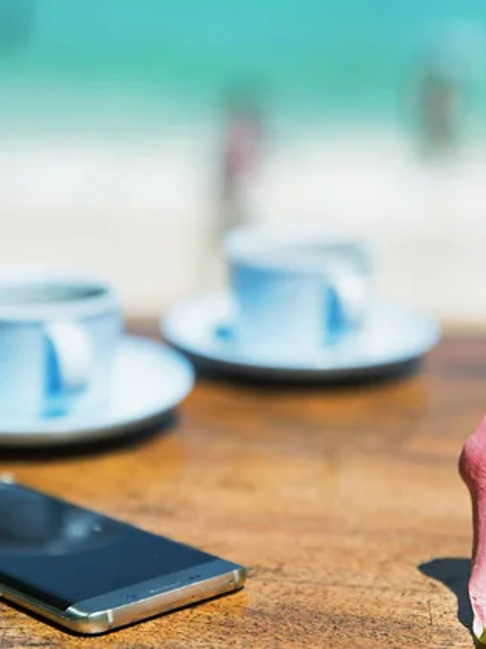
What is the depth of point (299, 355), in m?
0.931
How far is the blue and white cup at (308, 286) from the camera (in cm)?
89.6
